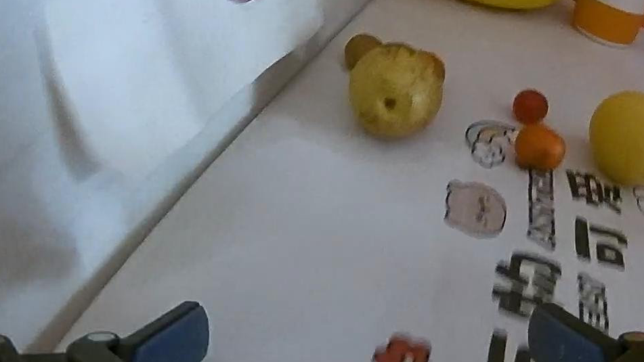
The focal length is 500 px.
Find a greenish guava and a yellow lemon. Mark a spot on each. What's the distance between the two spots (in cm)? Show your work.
Greenish guava: pixel (395, 92), depth ~ 25.3 cm
Yellow lemon: pixel (632, 138), depth ~ 26.4 cm
Gap across the image ~ 14.1 cm
Depth gap = 26.4 - 25.3 = 1.1 cm
Straight-line distance = sqrt(gap across the image**2 + depth gap**2) = sqrt(14.1**2 + 1.1**2) = 14.1 cm
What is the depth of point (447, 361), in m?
0.18
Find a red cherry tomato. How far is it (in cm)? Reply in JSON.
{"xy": [531, 105], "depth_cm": 31.9}
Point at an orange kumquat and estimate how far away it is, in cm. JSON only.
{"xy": [538, 145], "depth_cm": 27.3}
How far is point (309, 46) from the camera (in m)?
0.34
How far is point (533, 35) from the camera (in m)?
0.47
